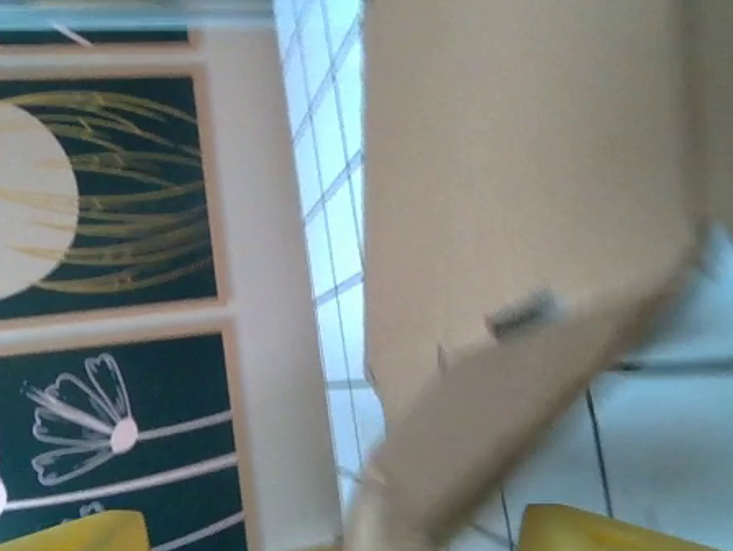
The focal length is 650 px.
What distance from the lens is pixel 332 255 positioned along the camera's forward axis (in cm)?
69.7

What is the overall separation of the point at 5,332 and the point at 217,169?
0.33 m

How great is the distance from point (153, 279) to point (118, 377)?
129 mm

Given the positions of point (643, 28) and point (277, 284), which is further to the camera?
point (277, 284)

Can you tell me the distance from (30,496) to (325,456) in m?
0.35

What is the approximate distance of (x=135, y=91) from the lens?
0.84 m

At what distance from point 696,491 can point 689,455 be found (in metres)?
0.01

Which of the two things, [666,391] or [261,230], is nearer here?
[666,391]

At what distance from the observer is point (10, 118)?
0.79m

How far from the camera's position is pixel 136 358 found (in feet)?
2.55

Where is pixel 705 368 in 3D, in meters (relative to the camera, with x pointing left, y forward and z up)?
(-0.122, 0.240, -0.034)

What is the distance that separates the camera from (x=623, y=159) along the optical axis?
265mm

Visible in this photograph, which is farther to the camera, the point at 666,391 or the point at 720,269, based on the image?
the point at 666,391

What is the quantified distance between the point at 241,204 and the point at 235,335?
17.2cm

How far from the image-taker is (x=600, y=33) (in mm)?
271

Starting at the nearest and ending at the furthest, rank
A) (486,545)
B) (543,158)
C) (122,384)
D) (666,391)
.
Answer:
(666,391) → (543,158) → (486,545) → (122,384)

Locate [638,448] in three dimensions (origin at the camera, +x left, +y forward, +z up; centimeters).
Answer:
(-11.4, 27.6, -7.3)

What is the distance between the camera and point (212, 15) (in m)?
0.88

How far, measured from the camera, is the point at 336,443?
76.0cm

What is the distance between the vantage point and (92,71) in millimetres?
832

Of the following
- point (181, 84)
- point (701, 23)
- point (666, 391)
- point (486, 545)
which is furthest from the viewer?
point (181, 84)

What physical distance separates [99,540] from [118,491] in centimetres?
75.3

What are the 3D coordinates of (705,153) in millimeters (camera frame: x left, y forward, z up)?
(-115, 230, 41)
